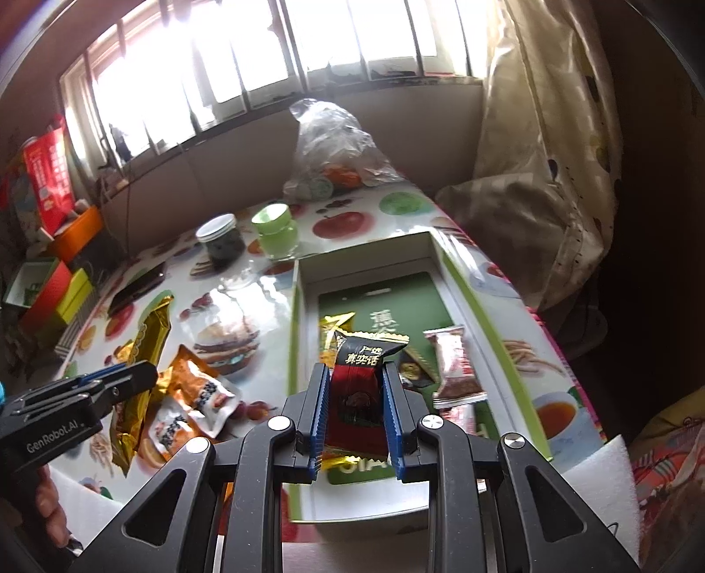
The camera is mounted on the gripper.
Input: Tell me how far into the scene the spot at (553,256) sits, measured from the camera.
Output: 43.0 centimetres
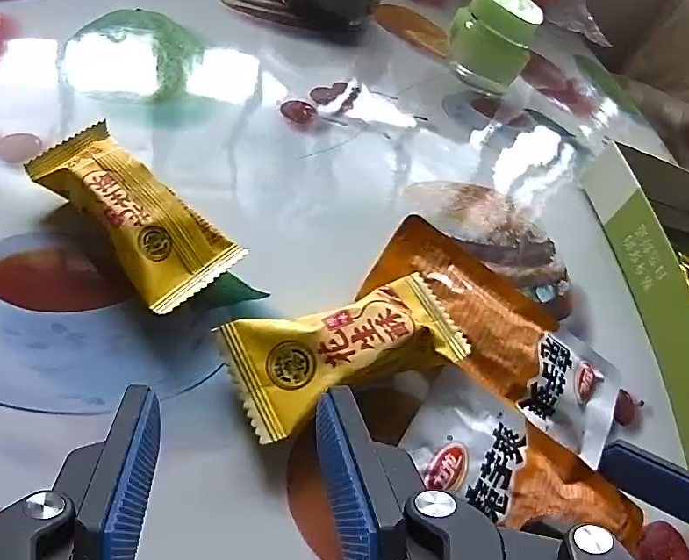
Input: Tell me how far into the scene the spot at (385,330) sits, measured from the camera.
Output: 17.0 centimetres
